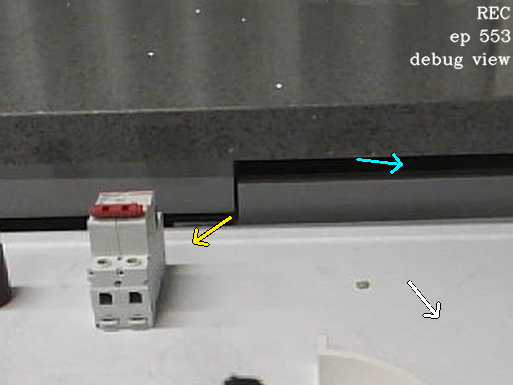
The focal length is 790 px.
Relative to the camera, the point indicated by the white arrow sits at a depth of 47.6 cm.
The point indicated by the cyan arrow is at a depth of 59.2 cm.
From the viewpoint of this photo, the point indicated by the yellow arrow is 57.2 cm away.
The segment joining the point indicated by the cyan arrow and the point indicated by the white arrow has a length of 15.0 cm.
